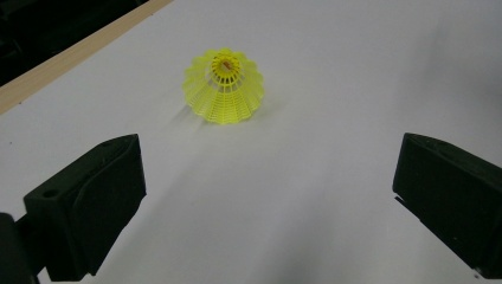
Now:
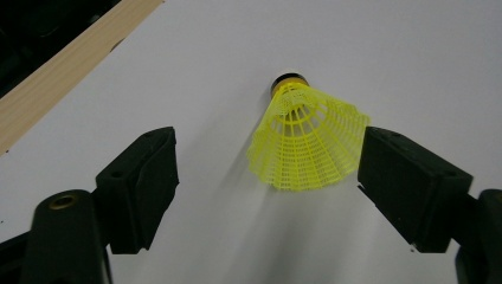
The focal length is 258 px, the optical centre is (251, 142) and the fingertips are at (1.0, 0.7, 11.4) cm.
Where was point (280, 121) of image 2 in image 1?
[216, 83]
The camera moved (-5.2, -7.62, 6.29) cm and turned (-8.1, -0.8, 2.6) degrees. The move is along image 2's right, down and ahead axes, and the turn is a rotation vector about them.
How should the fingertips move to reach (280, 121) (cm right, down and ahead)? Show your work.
Same point in image 1: (216, 83)
Lens distortion: small
Corrected for the turn = (216, 83) rotated by (8.1, 0.8, -2.6) degrees = (215, 45)
Parallax in y = 45 - 121 = -76 px
Pixels from centre = 45 - 142 = -97 px
Depth = (focal length × move down - pixels from centre × move ahead) / parallax = (258 × (-7.62) - (-97) × 6.29) / (-76) = (-1965.96 - (-610.13)) / (-76) = -1355.83 / (-76) = 17.8 cm
Right of the camera = (x - centre x) × depth / focal length = (280 - 251) × 17.8 / 258 = 2.0 cm
Down from the camera = (y - centre y) × depth / focal length = (121 - 142) × 17.8 / 258 = -1.4 cm
From the fingertips = (right, down, depth) - fingertips = (2.0, -1.4, 17.8) - (1.0, 0.7, 11.4) = (1.0, -2.1, 6.4) cm
Between the fingers? no
